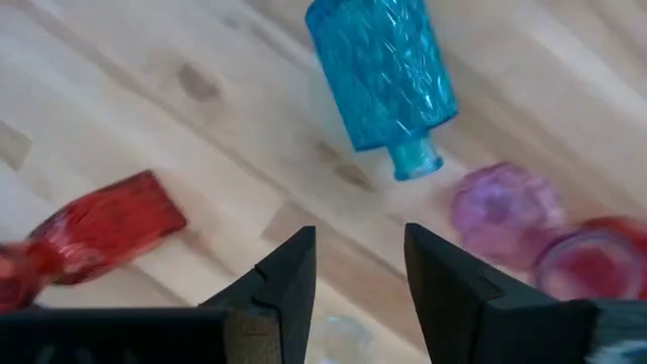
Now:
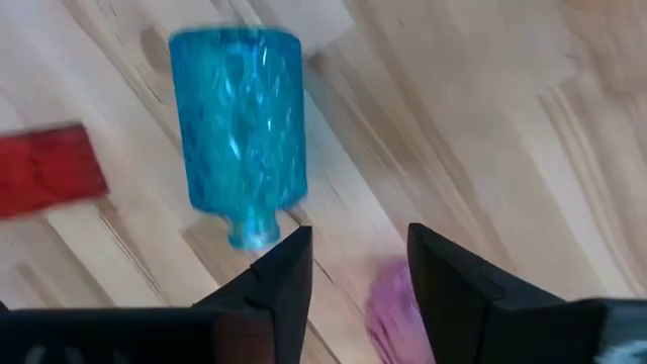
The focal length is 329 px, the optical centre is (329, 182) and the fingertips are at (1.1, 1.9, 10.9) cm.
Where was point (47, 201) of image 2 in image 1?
[134, 246]
